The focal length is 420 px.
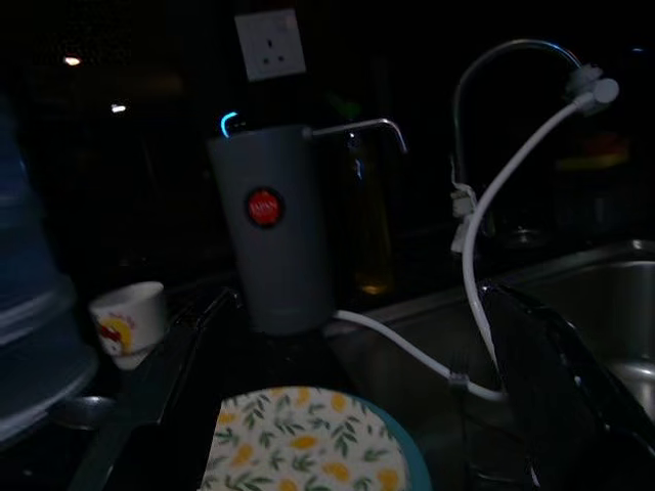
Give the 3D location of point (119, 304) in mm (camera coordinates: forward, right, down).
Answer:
(466, -238, 68)

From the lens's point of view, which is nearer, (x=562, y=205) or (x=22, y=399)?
(x=22, y=399)

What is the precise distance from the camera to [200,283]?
589 millimetres

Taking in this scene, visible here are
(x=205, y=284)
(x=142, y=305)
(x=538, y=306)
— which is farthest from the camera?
(x=205, y=284)

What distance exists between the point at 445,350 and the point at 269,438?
32.4 cm

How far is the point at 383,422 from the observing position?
288 millimetres

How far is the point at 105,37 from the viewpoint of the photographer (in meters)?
0.514

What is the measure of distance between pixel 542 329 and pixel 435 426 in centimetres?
50.6

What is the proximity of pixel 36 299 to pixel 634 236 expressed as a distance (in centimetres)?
81.7

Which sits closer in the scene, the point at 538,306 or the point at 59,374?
the point at 538,306

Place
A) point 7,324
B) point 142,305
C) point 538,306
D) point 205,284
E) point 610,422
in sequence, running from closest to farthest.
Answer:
point 610,422 < point 538,306 < point 7,324 < point 142,305 < point 205,284

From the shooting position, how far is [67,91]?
0.519 m

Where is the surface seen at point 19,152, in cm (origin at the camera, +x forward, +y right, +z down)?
(47.1, -35.4, -10.4)

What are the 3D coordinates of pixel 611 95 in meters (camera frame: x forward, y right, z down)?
(0.497, 0.336, -0.178)

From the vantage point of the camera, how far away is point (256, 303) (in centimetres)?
50.5

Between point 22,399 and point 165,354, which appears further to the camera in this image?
point 22,399

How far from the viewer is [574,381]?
0.070 metres

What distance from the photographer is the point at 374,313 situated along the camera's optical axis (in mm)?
556

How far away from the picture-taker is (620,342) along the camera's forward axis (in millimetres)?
625

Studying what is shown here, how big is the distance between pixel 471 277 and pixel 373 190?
7.09 inches

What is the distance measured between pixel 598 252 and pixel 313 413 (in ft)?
1.780

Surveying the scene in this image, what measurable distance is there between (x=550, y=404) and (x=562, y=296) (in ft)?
1.983

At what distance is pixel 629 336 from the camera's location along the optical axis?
621mm
